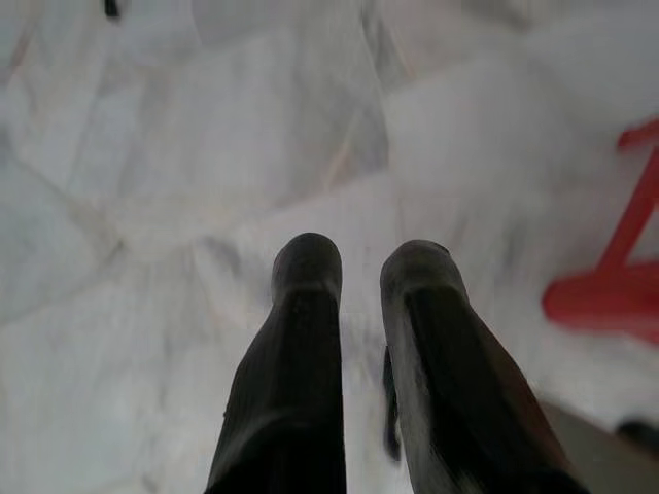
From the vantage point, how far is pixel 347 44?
2.431 feet

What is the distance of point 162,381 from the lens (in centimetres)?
67.5

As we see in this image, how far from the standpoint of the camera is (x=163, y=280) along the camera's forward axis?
2.308ft

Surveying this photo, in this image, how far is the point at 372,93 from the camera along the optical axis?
0.714 metres

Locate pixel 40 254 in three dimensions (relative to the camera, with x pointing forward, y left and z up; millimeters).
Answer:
(770, 534, -17)

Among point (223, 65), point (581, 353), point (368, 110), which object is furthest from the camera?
point (223, 65)

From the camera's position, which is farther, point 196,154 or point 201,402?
point 196,154

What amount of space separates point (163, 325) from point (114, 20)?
615 mm

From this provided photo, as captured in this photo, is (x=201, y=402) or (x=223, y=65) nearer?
(x=201, y=402)

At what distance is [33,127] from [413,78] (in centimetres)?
73.2

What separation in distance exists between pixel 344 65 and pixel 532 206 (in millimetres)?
394

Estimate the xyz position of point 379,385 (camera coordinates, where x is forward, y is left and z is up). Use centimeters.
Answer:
(63.1, -7.2, -21.0)

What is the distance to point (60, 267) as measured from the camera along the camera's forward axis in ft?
2.470

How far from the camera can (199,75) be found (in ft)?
2.604

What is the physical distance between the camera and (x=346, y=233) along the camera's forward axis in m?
0.674

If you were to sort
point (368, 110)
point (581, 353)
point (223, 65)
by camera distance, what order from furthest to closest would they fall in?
point (223, 65) → point (368, 110) → point (581, 353)

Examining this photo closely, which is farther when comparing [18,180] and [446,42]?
[18,180]

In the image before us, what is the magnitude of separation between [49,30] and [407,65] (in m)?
0.714

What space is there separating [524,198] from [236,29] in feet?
1.993

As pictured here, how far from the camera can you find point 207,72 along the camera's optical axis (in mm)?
792

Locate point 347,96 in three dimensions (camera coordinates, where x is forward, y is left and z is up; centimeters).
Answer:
(71.9, -2.8, 25.5)

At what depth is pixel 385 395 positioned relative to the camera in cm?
62.8

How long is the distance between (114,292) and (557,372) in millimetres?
714
